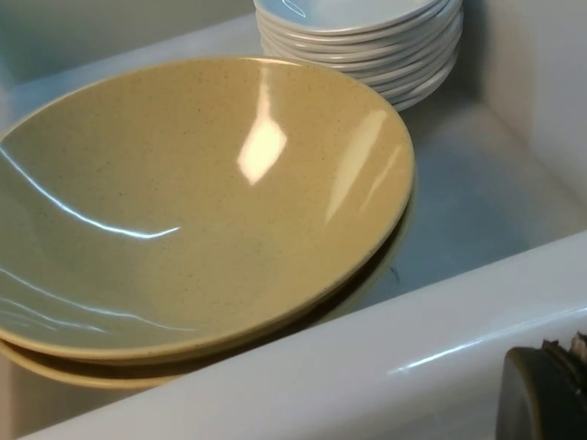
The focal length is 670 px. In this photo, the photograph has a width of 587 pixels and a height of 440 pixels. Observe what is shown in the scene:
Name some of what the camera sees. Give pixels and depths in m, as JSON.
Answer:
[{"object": "white box", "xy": [570, 278], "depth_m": 0.185}]

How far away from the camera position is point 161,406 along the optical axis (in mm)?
176

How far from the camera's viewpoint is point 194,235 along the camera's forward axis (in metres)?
0.394

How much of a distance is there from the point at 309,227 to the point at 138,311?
0.334 feet

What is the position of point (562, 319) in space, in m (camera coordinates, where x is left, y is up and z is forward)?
(-0.072, -0.027, 0.179)

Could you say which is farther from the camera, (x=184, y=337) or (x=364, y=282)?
(x=184, y=337)

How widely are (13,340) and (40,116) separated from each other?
0.557 feet

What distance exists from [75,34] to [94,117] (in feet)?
0.766

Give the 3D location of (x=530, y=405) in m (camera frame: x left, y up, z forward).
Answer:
(-0.035, -0.027, 0.098)

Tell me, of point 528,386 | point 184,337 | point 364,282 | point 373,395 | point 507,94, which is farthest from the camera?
point 507,94

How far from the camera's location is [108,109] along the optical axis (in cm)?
39.8

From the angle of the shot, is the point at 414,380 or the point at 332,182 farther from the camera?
the point at 332,182

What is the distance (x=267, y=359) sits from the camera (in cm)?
18.1

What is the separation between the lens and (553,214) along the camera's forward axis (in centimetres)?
38.8

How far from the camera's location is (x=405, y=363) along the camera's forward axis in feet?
0.571

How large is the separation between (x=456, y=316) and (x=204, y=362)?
3.81 inches

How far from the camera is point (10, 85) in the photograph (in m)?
0.595

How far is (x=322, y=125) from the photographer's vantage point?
37.5cm
